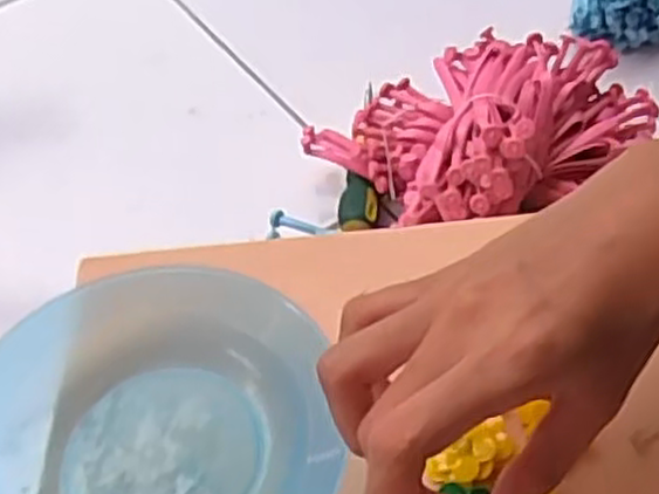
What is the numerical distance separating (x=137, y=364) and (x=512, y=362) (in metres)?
0.158

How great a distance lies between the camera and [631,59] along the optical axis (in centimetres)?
72.3

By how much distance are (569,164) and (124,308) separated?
0.378 metres

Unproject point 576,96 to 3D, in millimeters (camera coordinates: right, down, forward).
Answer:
(182, -112, 613)

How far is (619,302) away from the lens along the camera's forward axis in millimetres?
241

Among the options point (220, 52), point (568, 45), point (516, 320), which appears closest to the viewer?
point (516, 320)

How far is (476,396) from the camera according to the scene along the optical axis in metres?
0.224

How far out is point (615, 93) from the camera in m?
0.629

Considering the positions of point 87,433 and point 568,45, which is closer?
point 87,433

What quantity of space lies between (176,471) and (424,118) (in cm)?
39.9

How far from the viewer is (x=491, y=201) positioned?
0.548 m

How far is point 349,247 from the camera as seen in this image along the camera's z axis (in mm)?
358

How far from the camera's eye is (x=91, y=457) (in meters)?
0.320

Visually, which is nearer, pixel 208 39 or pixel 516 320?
pixel 516 320

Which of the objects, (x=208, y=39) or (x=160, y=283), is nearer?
(x=160, y=283)

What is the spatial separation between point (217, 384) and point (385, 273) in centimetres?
8.0

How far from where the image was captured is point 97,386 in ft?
1.084

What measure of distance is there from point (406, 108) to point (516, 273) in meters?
0.428

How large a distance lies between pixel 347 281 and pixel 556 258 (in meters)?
0.125

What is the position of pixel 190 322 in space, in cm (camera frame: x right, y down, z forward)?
(-4.9, 2.8, 33.3)

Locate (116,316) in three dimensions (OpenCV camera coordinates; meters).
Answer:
(-0.075, 0.025, 0.334)

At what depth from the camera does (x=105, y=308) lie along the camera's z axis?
334 millimetres

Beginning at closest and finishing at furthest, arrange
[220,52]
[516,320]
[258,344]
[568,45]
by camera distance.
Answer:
1. [516,320]
2. [258,344]
3. [568,45]
4. [220,52]
